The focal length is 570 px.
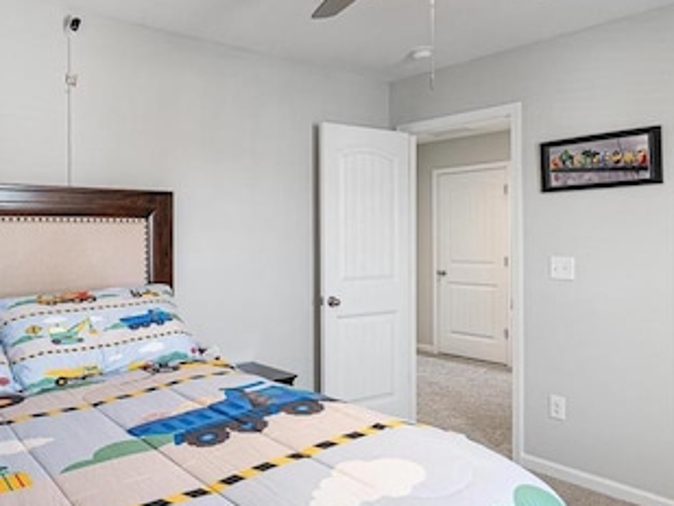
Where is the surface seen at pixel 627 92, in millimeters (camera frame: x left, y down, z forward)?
(-1381, -804, 3156)

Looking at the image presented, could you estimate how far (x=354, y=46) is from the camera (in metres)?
3.37

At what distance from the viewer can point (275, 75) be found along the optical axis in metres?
3.44

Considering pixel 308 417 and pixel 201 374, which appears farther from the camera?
pixel 201 374

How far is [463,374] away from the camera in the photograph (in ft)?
19.0

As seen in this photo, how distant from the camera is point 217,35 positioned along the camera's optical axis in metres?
3.00

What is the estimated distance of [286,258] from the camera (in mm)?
3518

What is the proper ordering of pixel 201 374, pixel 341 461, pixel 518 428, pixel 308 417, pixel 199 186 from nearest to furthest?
1. pixel 341 461
2. pixel 308 417
3. pixel 201 374
4. pixel 199 186
5. pixel 518 428

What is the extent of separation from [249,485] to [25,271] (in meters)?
1.66

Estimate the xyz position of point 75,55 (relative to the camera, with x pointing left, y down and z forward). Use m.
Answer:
(1.26, -0.95, 2.54)

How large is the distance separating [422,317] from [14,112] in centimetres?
522

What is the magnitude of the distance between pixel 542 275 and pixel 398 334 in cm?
97

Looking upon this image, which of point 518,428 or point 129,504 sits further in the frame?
point 518,428

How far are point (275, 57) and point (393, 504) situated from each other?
2.81 meters

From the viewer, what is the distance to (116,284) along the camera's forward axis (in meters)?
2.66

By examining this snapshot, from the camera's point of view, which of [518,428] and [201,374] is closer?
[201,374]

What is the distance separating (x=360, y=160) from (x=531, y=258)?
1138 mm

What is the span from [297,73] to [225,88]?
570mm

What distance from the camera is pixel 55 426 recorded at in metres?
1.53

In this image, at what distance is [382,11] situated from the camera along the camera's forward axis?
288 centimetres

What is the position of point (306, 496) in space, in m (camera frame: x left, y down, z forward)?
(0.08, 0.51, 1.24)

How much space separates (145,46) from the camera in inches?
110

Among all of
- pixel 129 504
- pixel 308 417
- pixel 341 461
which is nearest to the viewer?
pixel 129 504
